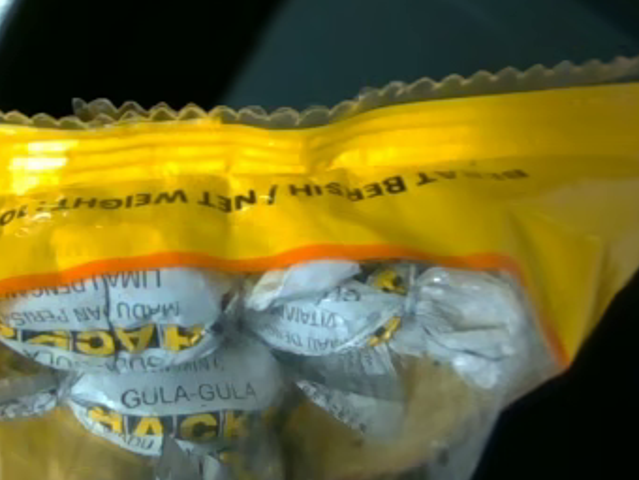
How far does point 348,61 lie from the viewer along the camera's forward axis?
0.20m

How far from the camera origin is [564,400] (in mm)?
222

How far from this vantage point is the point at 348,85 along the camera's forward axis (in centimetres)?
20.1

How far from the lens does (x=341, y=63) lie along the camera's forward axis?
0.20 metres

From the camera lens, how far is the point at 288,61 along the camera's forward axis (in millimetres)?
197

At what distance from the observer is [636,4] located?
0.21 m

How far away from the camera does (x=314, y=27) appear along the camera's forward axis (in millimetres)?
197

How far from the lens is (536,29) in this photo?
0.21 metres
